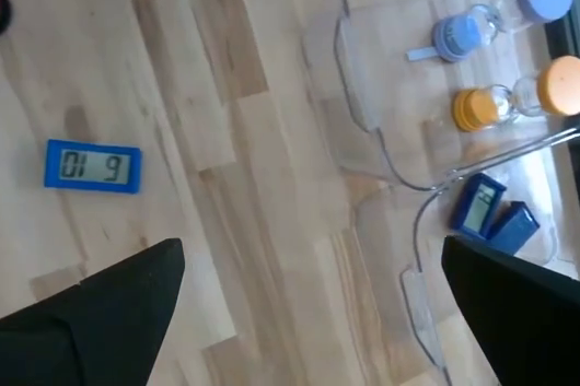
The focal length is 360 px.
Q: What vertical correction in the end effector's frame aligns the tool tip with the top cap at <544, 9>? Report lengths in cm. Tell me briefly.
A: Shift 8.8 cm up.
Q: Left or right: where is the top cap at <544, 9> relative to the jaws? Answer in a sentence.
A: The side of the gripper that the top cap at <544, 9> is on is the right.
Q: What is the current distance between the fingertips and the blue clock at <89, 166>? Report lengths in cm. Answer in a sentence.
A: The separation between the fingertips and the blue clock at <89, 166> measures 21.9 cm.
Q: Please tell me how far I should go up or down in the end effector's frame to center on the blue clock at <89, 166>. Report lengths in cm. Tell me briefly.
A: The gripper should go 2.0 cm down.
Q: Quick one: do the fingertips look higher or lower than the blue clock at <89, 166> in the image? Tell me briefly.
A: In the image, the fingertips appear lower than the blue clock at <89, 166>.
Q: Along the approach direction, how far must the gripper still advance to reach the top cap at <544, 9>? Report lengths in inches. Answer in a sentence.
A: To be level with the top cap at <544, 9>, the gripper must still advance 7.3 in.
